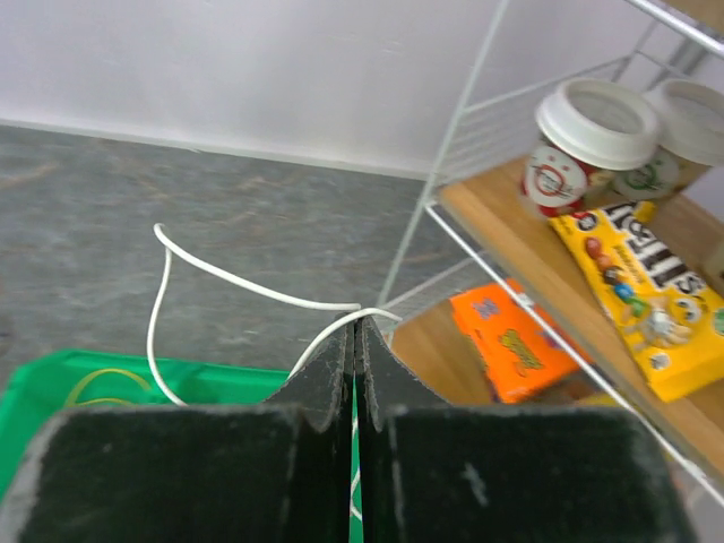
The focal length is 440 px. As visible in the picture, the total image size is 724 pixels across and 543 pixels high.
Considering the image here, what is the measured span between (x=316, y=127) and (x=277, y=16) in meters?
0.160

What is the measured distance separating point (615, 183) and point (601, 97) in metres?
0.075

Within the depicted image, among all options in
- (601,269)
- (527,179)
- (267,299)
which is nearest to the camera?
(601,269)

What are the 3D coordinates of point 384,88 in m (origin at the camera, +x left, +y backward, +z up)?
(-0.033, -0.602, 0.250)

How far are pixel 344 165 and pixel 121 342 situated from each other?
15.52 inches

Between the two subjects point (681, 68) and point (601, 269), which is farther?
point (681, 68)

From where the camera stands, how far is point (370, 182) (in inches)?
26.35

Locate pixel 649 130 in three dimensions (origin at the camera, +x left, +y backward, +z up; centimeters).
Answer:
(-16.8, -25.4, 8.2)

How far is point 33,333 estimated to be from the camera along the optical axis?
463 millimetres

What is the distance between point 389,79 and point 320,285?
0.957 feet

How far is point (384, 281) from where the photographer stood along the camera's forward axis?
57.1 centimetres

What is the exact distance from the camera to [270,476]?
0.102ft

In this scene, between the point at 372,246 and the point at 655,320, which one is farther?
the point at 372,246

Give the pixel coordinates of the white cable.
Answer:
[220, 272]

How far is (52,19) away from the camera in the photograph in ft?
1.769

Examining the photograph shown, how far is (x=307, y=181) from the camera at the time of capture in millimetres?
651

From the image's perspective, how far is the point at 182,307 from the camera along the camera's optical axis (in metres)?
0.507

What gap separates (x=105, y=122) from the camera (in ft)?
2.125
